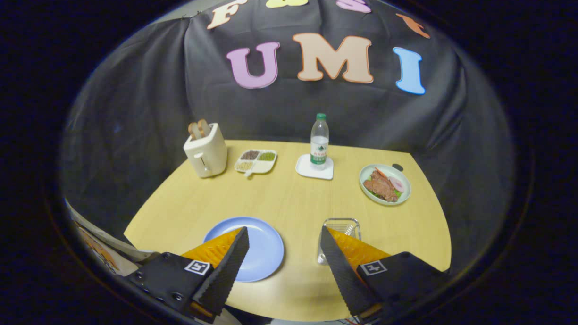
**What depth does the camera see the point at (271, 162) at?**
Roughly 59.8 cm.

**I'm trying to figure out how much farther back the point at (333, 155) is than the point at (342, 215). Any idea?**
Roughly 24.2 cm.

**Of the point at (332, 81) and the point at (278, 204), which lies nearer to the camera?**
The point at (278, 204).

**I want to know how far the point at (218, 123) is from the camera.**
Roughly 82.7 cm.

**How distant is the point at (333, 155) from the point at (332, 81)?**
Roughly 37.9 cm.

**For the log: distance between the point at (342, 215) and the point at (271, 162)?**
Roughly 34.5 cm.

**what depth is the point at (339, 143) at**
Roughly 73.7 cm.

